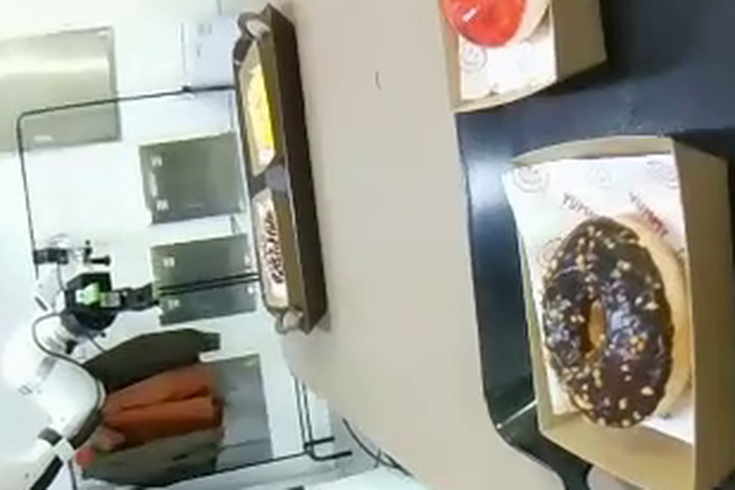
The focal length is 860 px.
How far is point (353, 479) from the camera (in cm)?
118.7
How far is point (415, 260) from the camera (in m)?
0.69
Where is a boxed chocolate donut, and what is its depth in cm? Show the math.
Position in the image: (622, 217)
Opposite edges: (612, 138), (636, 485)
Apparent size = √((636 - 612)² + (485 - 138)²) = 348 px
Real size ≈ 15.0 cm
Depth = focal length × real size / apparent size = 860 × 15.0 / 348 = 37.1 cm
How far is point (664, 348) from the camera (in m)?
0.33
